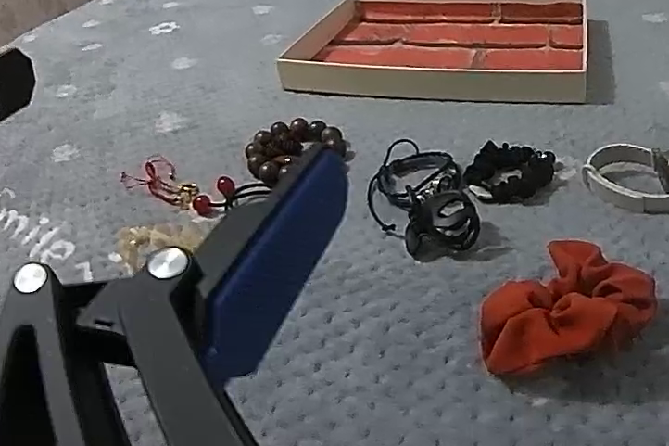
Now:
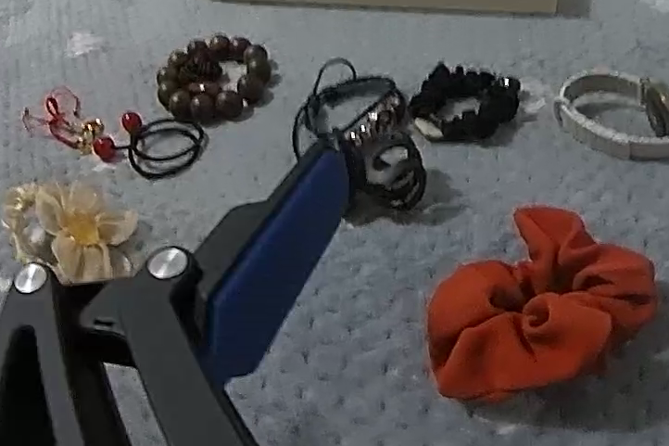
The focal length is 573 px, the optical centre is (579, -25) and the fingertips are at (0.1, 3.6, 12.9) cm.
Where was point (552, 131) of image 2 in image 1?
[581, 193]
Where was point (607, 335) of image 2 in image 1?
[613, 318]
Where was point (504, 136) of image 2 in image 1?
[542, 197]
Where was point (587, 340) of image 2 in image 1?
[598, 321]
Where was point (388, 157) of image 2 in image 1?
[447, 210]
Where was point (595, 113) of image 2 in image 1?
[617, 178]
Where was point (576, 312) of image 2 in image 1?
[590, 303]
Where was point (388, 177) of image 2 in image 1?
[448, 225]
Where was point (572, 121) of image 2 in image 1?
[597, 184]
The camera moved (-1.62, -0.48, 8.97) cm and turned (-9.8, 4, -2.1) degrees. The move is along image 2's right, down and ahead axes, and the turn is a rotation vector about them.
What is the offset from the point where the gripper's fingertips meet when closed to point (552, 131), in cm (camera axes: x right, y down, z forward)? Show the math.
In image 1: (581, 193)
Lens distortion: too large to triangulate
Depth ≈ 34.9 cm
Right of the camera ≈ -1.7 cm
Down from the camera ≈ 9.7 cm
Offset = (right, down, depth) - fingertips = (-1.7, 9.7, 34.9) - (0.1, 3.6, 12.9) = (-1.8, 6.1, 22.0) cm
Between the fingers? no
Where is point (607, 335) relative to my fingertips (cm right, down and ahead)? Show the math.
In image 1: (613, 318)
Lens distortion: significant, but it mostly cancels in the depth
Corrected for the turn = (613, 318) rotated by (9.8, -4, 2.1) degrees = (562, 196)
Parallax in y = 196 - 335 = -139 px
Pixels from centre = 196 - (-25) = 221 px
Depth = (focal length · move down - pixels from centre · move ahead) / parallax = (573 · (-0.48) - 221 · 8.97) / (-139) = (-275.04 - 1982.37) / (-139) = -2257.41 / (-139) = 16.2 cm
Right of the camera ≈ 0.9 cm
Down from the camera ≈ 11.9 cm
Offset = (right, down, depth) - fingertips = (0.9, 11.9, 16.2) - (0.1, 3.6, 12.9) = (0.8, 8.3, 3.3) cm
Between the fingers? no
